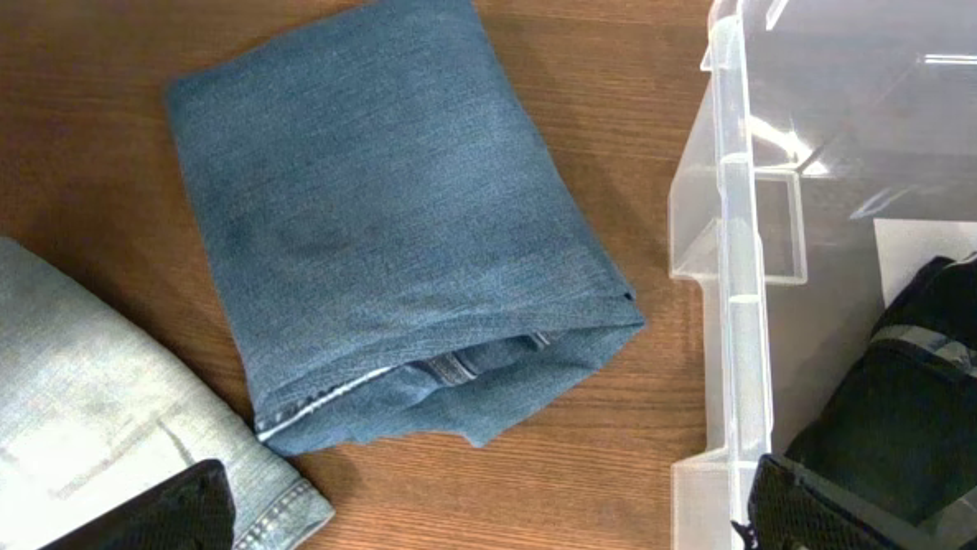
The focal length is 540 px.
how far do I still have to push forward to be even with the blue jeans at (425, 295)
roughly 15.5 cm
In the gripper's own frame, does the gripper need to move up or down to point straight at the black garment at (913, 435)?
down
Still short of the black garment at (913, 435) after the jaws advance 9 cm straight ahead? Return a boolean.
true
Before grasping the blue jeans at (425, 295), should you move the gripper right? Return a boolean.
false
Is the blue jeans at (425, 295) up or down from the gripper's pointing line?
down
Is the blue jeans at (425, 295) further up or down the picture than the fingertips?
up
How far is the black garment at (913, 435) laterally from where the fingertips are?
right: 19.0 cm
